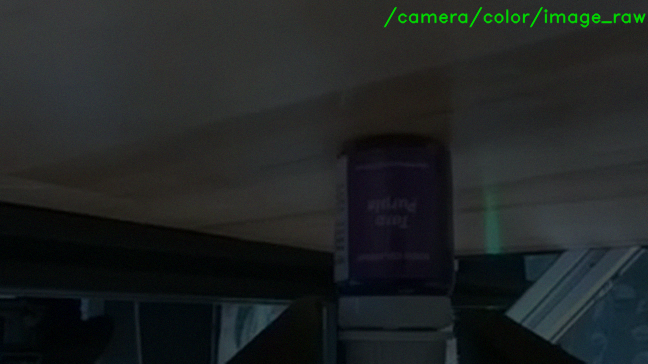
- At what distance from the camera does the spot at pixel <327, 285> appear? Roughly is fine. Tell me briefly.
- The depth is 10 in.
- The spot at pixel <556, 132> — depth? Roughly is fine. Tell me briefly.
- About 4 in.
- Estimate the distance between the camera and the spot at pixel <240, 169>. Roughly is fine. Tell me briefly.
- Somewhere near 5 in.
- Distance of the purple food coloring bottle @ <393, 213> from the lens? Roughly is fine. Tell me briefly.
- Approximately 4 in.
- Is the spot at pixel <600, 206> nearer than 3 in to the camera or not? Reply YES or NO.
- NO
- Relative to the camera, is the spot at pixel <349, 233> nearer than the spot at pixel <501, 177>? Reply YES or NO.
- YES
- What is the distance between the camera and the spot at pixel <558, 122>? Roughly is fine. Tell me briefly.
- 3 in, roughly.
